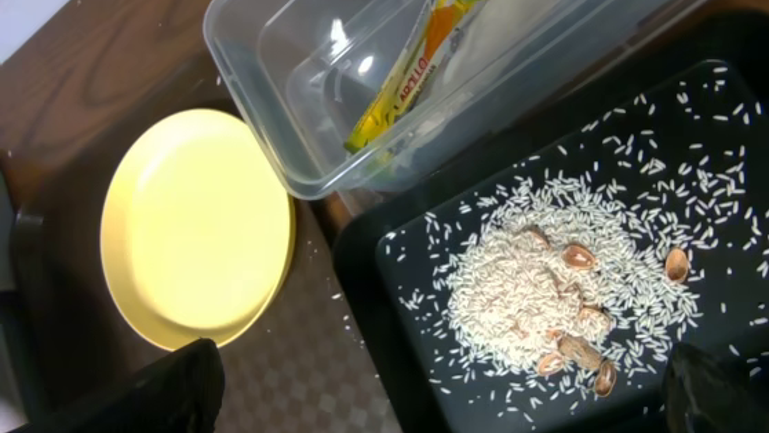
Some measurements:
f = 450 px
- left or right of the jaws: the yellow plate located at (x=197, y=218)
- left
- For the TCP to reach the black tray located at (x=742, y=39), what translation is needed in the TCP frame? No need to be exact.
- 6 in to the right, 2 in up and 7 in forward
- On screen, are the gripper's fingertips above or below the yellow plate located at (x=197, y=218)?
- below
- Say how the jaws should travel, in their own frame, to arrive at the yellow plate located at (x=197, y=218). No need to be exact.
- 8 in to the left, 3 in down and 10 in forward
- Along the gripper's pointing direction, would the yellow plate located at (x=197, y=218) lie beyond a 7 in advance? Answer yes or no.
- yes
